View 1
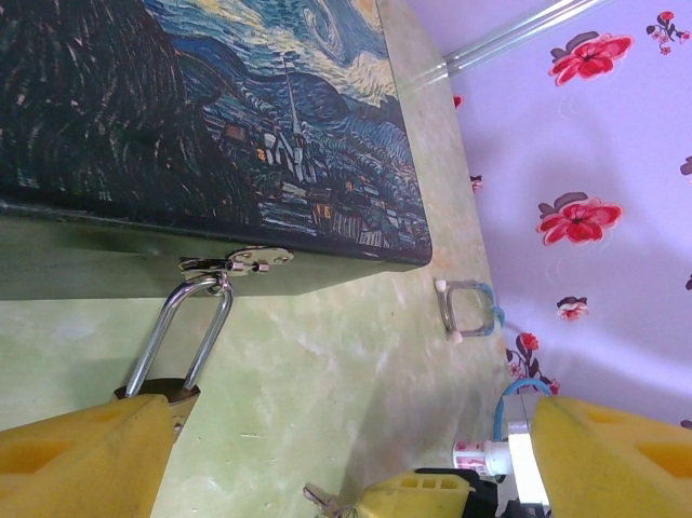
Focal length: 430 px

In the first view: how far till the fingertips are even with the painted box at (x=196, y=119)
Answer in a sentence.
Projected onto the approach axis, the distance from the fingertips to the painted box at (x=196, y=119) comes to 0.040m.

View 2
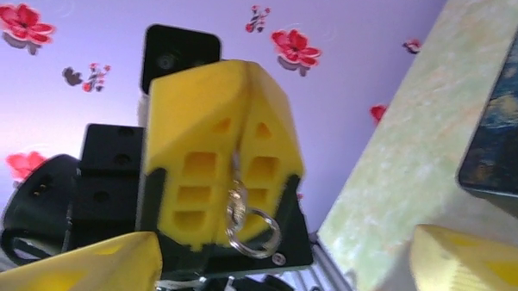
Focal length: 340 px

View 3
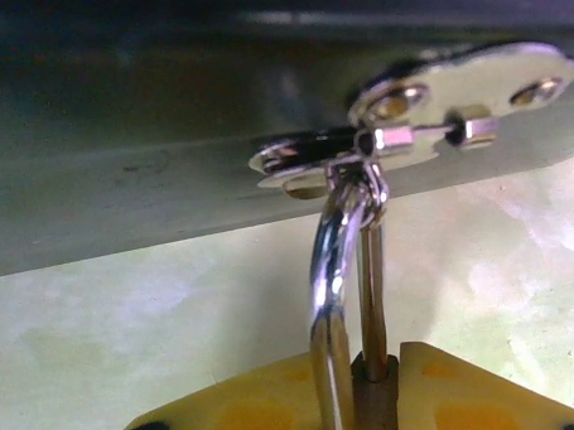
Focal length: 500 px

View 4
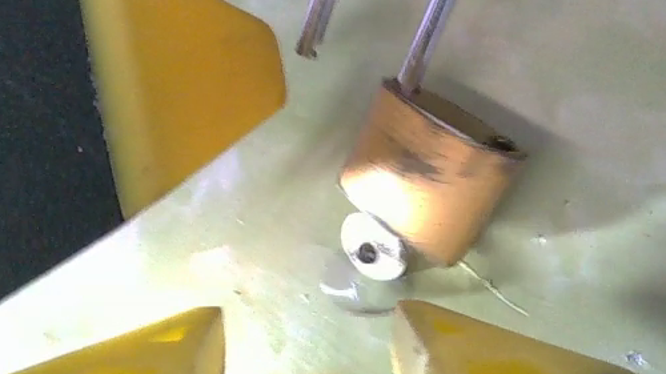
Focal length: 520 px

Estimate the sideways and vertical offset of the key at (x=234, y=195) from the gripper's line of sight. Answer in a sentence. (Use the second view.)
Centering the claw on the key at (x=234, y=195) means moving it 0.015m left and 0.006m up.

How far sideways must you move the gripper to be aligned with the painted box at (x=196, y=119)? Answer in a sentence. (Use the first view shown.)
The off-center distance of the painted box at (x=196, y=119) from the gripper centerline is 0.039m left.

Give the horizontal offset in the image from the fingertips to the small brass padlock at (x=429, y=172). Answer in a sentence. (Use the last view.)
To line the gripper up with the small brass padlock at (x=429, y=172), it needs to move 0.022m right.

